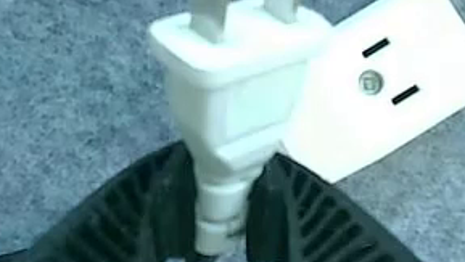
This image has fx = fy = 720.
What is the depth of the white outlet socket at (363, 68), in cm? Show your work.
Real size ≈ 2.8 cm
Edge pixels: (337, 26), (408, 140)
Apparent size = √((408 - 337)² + (140 - 26)²) = 134 px
Depth = focal length × real size / apparent size = 720 × 2.8 / 134 = 15.0 cm
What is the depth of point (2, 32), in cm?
16.7
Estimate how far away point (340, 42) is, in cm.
15.4
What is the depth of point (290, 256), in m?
0.098
